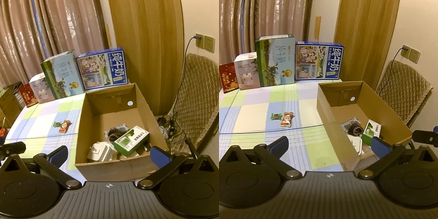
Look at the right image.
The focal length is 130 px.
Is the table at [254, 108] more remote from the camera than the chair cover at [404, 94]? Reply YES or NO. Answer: NO.
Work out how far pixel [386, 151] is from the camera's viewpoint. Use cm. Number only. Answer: 10
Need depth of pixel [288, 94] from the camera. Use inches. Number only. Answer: 24
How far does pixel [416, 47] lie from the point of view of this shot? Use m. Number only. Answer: 0.63
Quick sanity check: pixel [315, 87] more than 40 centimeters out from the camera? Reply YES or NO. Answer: YES.
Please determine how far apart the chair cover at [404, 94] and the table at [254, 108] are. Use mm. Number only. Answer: 903
